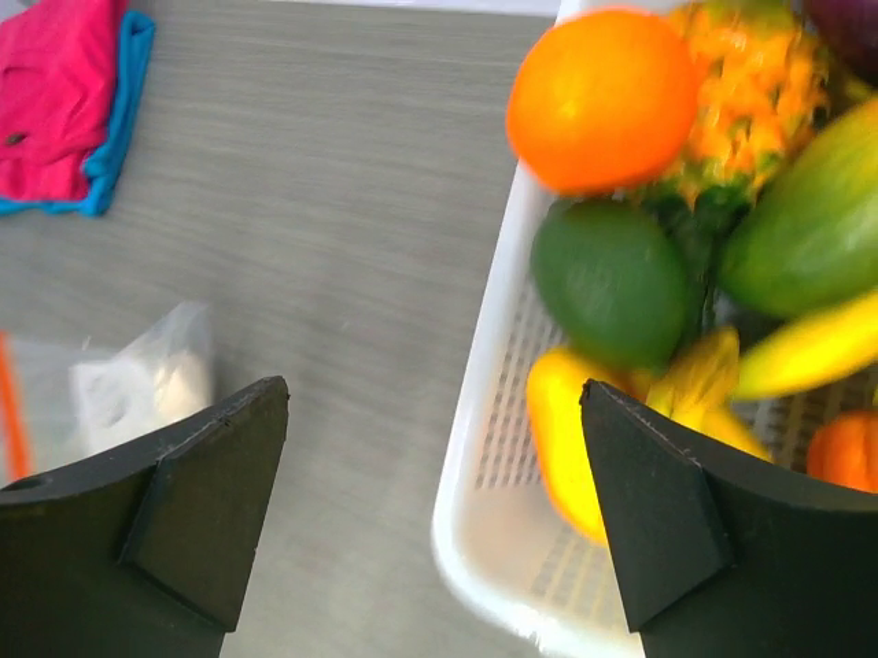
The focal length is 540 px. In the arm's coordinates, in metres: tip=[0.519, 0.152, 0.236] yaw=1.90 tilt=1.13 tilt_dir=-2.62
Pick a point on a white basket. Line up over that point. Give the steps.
White basket: at (480, 453)
Spot straight below the gripper: (530, 418)
Gap right in the picture ≈ -0.022 m
Gap up in the picture ≈ -0.017 m
Picture right, in the arm's axes = (cos(yaw), sin(yaw)) = (cos(1.90), sin(1.90)) = (-0.323, 0.946)
Picture up, in the arm's axes = (-sin(yaw), cos(yaw)) = (-0.946, -0.323)
Move = gap right * picture right + gap up * picture up = -0.022 * (-0.323, 0.946) + (-0.017) * (-0.946, -0.323) = (0.023, -0.015) m
Goal = tip + move = (0.519, 0.152) + (0.023, -0.015) = (0.542, 0.137) m
Distance to move = sqrt(0.023^2 + (-0.015)^2) = 0.027 m
Lined up to begin with (within 0.02 m)? 0.027 >= 0.02, so no
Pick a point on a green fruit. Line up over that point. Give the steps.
Green fruit: at (613, 281)
Spot straight below the gripper: (530, 418)
Gap right in the picture ≈ 0.046 m
Gap up in the picture ≈ 0.054 m
Picture right, in the arm's axes = (cos(yaw), sin(yaw)) = (cos(1.90), sin(1.90)) = (-0.323, 0.946)
Picture up, in the arm's axes = (-sin(yaw), cos(yaw)) = (-0.946, -0.323)
Move = gap right * picture right + gap up * picture up = 0.046 * (-0.323, 0.946) + 0.054 * (-0.946, -0.323) = (-0.066, 0.026) m
Goal = tip + move = (0.519, 0.152) + (-0.066, 0.026) = (0.453, 0.178) m
Distance to move = sqrt((-0.066)^2 + 0.026^2) = 0.071 m
Lined up to begin with (within 0.02 m)? 0.071 >= 0.02, so no
